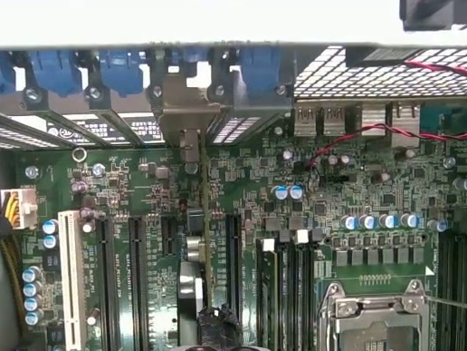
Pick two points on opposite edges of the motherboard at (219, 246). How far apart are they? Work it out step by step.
Actual size ≈ 27.8 cm
Opposite edges: (20, 241), (443, 252)
Size in the image = √((443 - 20)² + (252 - 241)²) = 423 px
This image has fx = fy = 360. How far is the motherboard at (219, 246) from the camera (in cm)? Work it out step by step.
Depth = focal length × actual size / size in the image = 360 × 27.8 / 423 = 23.7 cm
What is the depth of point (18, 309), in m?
0.23
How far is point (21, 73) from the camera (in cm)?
11.3
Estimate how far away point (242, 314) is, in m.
0.23
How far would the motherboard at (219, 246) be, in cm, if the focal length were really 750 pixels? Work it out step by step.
Depth = focal length × actual size / size in the image = 750 × 27.8 / 423 = 49.3 cm
